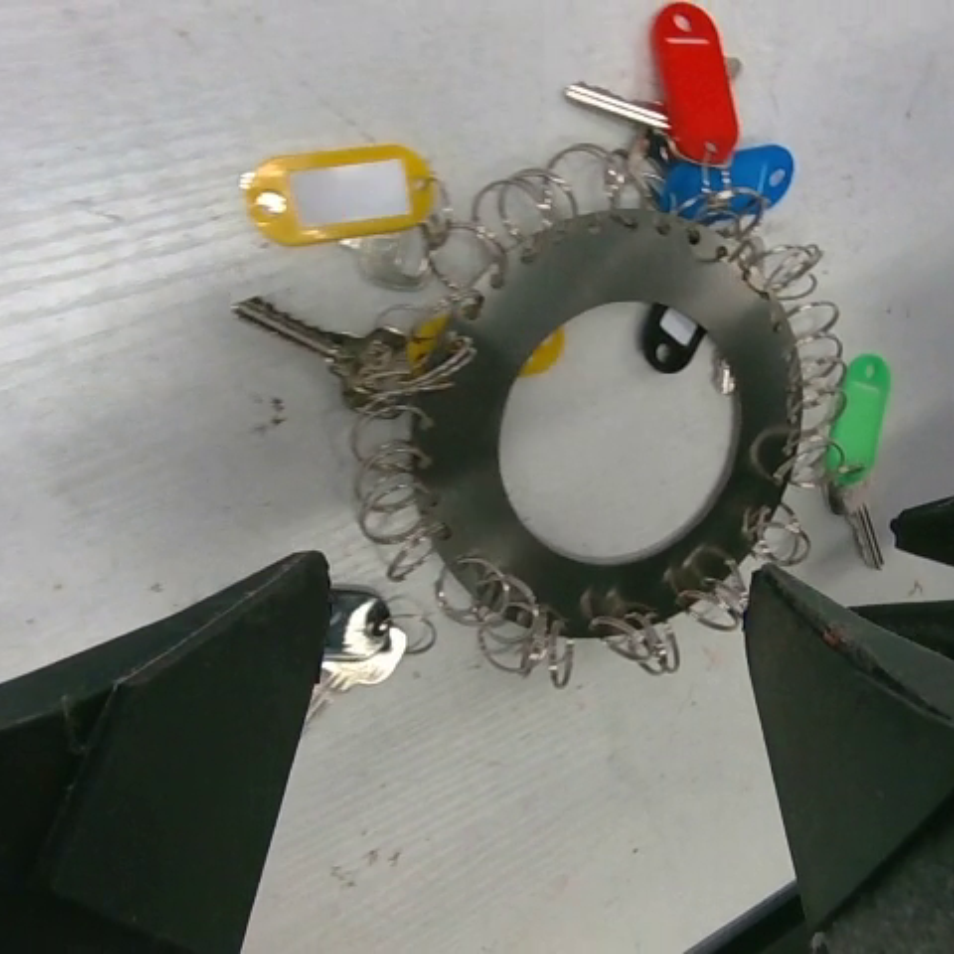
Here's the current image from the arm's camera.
I'd like the distance from the camera to the yellow key located at (362, 189).
=> 21.0 centimetres
check: width of the yellow key located at (362, 189) < 1 centimetre? Write 1 for yes and 0 for no.
=> 0
Not the pixel distance, the real one: how far is the blue key located at (760, 169) from the yellow key located at (362, 189)?
=> 12.2 centimetres
